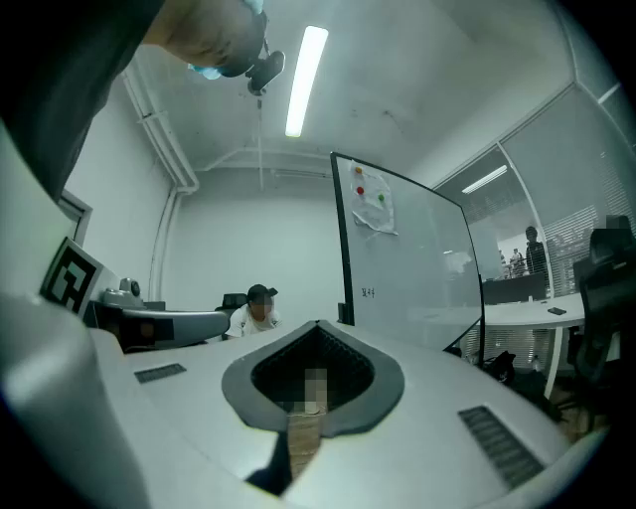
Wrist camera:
> Which is nearer to the camera, would you say: point (x=306, y=314) or point (x=240, y=321)?
Point (x=240, y=321), it seems.
> What's the camera depth reading for point (x=224, y=236)?
Approximately 2.1 metres.
> Work out how far point (x=445, y=284) is from point (x=394, y=120).
Approximately 2.6 metres.
> Distance from camera: which is greater, point (x=266, y=132) or point (x=445, y=284)?
Looks like point (x=266, y=132).
